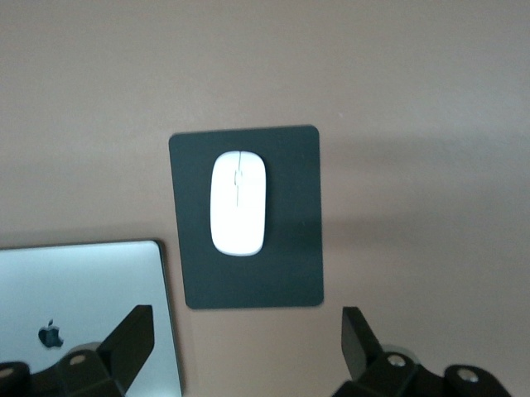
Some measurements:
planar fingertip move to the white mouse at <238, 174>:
2.1 cm to the left; 7.6 cm up
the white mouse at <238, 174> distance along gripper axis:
17.8 cm
